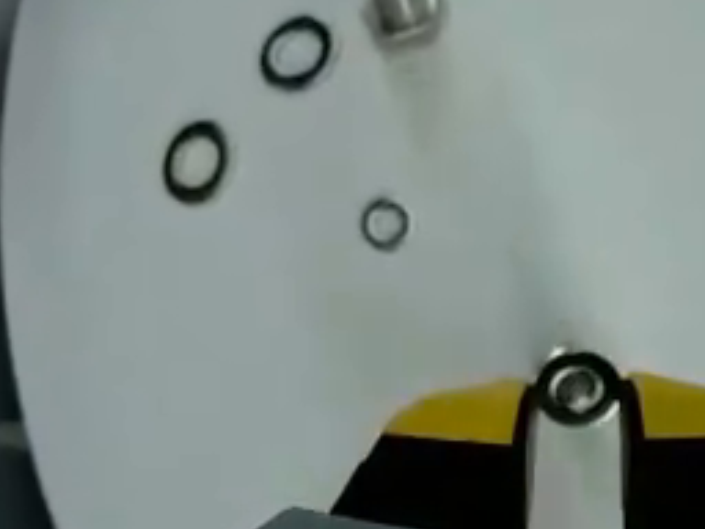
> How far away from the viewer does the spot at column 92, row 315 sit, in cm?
24.7 cm
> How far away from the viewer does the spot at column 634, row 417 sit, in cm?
8.9 cm
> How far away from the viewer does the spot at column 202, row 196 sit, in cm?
23.7 cm
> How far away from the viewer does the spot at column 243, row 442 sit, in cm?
21.5 cm
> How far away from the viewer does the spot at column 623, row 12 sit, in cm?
19.6 cm
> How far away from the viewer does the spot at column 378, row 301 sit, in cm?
20.7 cm
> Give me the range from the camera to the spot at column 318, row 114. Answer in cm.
22.8 cm
